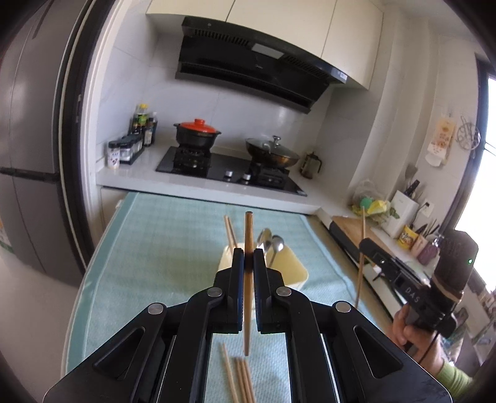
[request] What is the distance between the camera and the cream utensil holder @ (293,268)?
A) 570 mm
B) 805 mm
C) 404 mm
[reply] C)
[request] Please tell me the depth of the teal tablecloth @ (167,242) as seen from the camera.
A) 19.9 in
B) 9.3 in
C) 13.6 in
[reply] A)
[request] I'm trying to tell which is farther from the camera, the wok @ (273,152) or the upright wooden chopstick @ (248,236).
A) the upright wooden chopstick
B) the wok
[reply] B)
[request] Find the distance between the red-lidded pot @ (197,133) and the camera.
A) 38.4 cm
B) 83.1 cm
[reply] B)
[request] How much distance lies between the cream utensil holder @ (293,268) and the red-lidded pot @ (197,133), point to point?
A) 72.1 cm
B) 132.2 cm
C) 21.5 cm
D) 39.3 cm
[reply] A)
